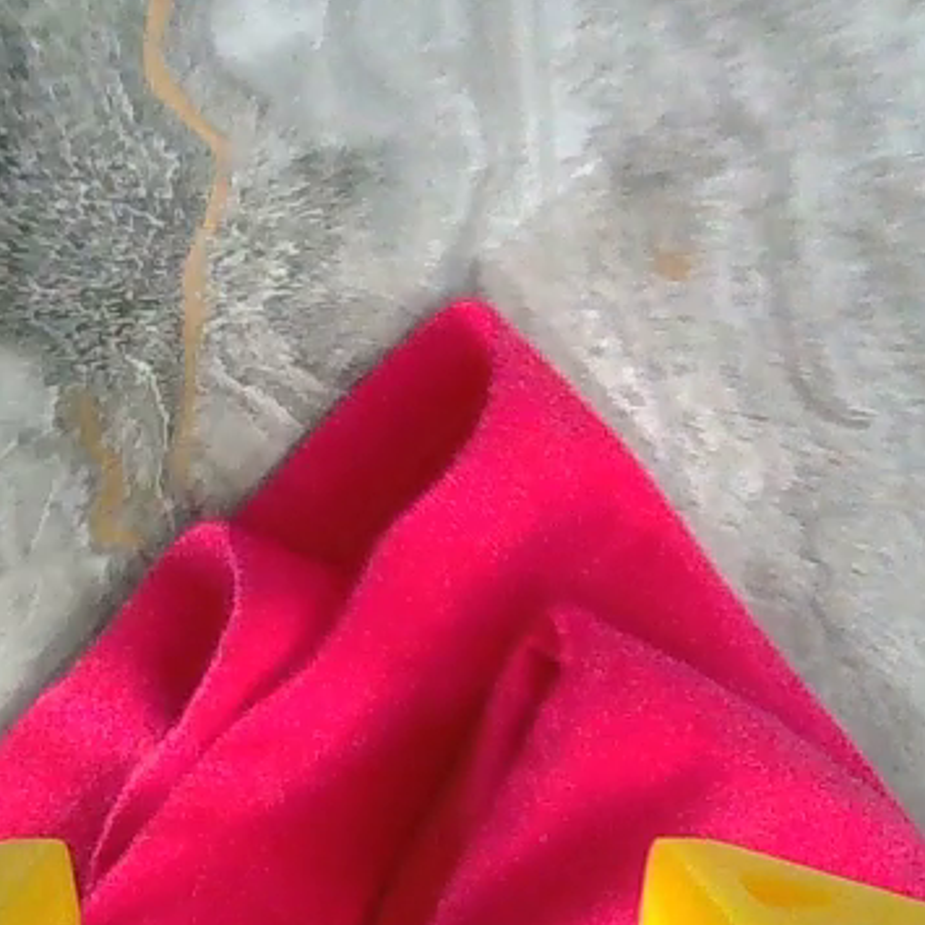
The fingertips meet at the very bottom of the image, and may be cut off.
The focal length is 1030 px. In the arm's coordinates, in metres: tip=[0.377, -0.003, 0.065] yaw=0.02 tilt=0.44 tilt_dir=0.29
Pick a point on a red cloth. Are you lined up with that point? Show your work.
Red cloth: at (363, 772)
Where the gripper would land: (217, 687)
Offset right in the image ≈ 0.022 m
Offset up in the image ≈ -0.018 m
Image right, in the arm's axes = (cos(yaw), sin(yaw)) = (cos(0.02), sin(0.02)) = (1.000, 0.020)
Image up, in the arm's axes = (-sin(yaw), cos(yaw)) = (-0.020, 1.000)
Move = offset right × image right + offset up × image up = 0.022 × (1.000, 0.020) + (-0.018) × (-0.020, 1.000) = (0.022, -0.018) m
New position = tip + move = (0.377, -0.003) + (0.022, -0.018) = (0.399, -0.021) m
Length of the move = √(0.022² + (-0.018)²) = 0.028 m
Lined up (within 0.02 m)? 0.028 ≥ 0.02, so no
